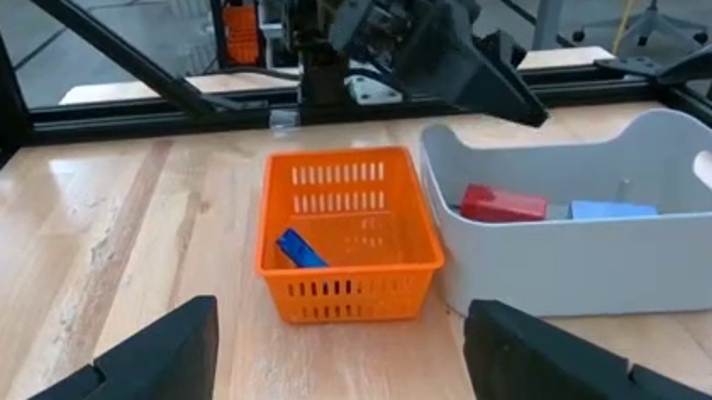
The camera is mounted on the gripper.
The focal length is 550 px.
distance camera the red block at (506,205)
A: 1453 millimetres
B: 765 millimetres
C: 402 millimetres
C
Please tell me the depth of the spot at (370,292) as seen from the camera.
A: 337 millimetres
B: 735 millimetres
C: 1600 millimetres
D: 155 millimetres
A
Which is further into the scene, the spot at (80,22) or the spot at (392,248)?
A: the spot at (80,22)
B: the spot at (392,248)
A
Depth-wise, which is further back, the spot at (373,231) or the spot at (433,82)?
A: the spot at (373,231)
B: the spot at (433,82)
A
Camera-to-spot at (56,246) range?
A: 430 millimetres
B: 850 millimetres
A
Report the depth value at the spot at (416,266).
A: 153 millimetres
B: 325 millimetres
B
Can you measure the red block at (506,205) to the spot at (373,231)?
A: 14 millimetres
B: 53 millimetres
C: 27 millimetres
D: 105 millimetres
D
